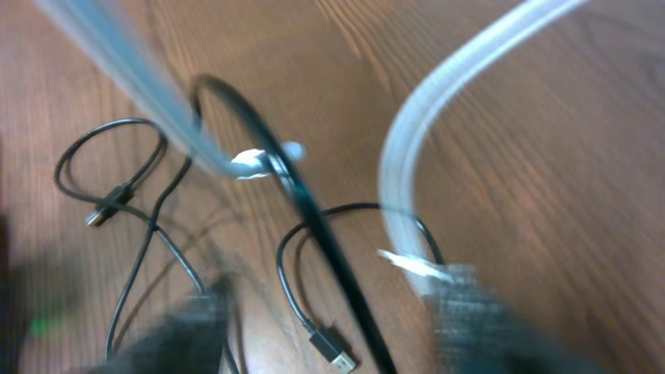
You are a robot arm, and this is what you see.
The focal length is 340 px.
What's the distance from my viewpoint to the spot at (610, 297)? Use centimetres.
Close to 23.4 cm.

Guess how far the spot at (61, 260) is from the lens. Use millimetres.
Close to 279 mm.

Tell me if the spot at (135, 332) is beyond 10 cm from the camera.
yep

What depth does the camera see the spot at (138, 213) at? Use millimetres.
Maybe 293 mm.

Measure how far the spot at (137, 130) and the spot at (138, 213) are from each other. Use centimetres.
Around 9.9 cm, point to point.

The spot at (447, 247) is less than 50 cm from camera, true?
yep

